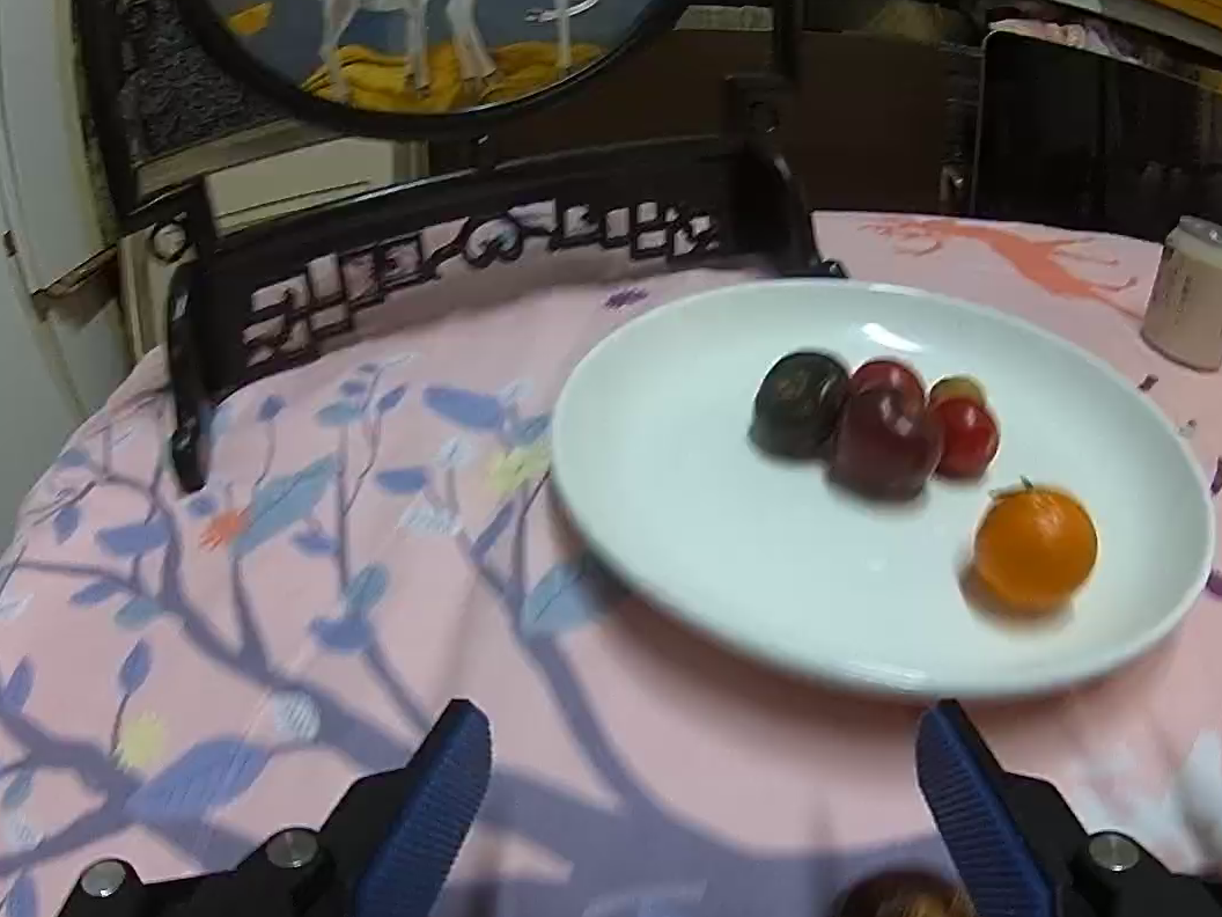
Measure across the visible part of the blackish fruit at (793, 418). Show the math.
Physical size ≈ 4.5 cm
Endpoints: (782, 459), (813, 351)
Size in the image = √((813 - 782)² + (459 - 351)²) = 112 px
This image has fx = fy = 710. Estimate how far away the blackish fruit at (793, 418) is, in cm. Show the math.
Depth = focal length · physical size / size in the image = 710 · 4.5 / 112 = 28.5 cm
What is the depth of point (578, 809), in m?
0.173
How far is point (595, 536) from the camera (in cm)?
20.4
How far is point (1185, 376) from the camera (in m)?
0.369
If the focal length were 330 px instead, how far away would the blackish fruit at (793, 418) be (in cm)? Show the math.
Depth = focal length · physical size / size in the image = 330 · 4.5 / 112 = 13.3 cm
